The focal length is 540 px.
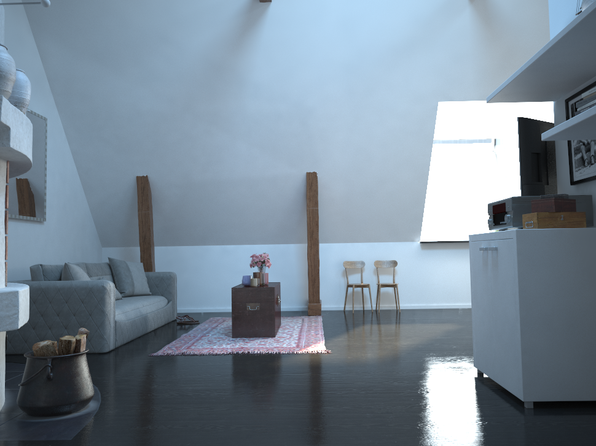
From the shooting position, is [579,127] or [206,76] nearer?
[579,127]

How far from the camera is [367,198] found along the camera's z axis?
731 centimetres

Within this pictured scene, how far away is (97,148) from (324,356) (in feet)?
14.0

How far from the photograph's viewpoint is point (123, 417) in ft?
9.12

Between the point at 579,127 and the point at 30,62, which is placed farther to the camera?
the point at 30,62

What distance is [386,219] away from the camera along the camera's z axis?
753 centimetres

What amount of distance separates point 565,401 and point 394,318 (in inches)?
150

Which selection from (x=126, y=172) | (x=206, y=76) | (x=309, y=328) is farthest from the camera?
(x=126, y=172)

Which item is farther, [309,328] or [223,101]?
[223,101]

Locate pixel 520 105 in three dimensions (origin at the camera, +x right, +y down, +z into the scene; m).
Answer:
(2.74, -1.45, 6.66)

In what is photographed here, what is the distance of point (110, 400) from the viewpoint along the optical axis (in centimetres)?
311

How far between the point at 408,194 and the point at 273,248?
2.06m

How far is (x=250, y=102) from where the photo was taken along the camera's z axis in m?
6.48

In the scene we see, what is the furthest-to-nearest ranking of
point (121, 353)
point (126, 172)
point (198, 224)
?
point (198, 224) → point (126, 172) → point (121, 353)

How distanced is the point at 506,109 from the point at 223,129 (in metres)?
3.56

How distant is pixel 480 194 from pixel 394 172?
1810 cm

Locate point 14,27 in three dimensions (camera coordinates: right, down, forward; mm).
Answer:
(-2938, -2025, 5652)

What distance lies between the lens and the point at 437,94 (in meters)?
6.39

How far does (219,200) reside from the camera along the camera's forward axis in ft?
24.1

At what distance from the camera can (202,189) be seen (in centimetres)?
726

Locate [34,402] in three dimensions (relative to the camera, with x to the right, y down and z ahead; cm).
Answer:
(-134, 92, 280)

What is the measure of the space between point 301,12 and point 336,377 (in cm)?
399

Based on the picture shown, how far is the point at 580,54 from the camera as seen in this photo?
283cm
